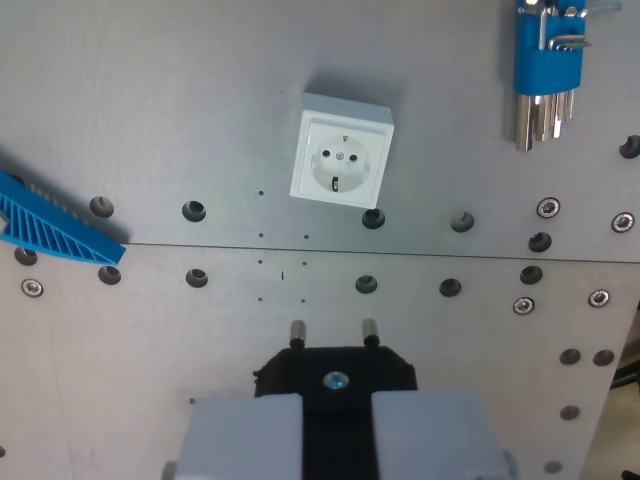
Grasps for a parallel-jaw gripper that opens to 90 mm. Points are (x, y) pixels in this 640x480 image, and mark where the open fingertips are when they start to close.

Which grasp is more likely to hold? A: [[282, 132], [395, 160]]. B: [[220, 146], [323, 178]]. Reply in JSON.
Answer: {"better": "A", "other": "finger_hits_object"}

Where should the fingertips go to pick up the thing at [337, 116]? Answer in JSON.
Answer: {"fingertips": [[281, 138], [395, 158]]}

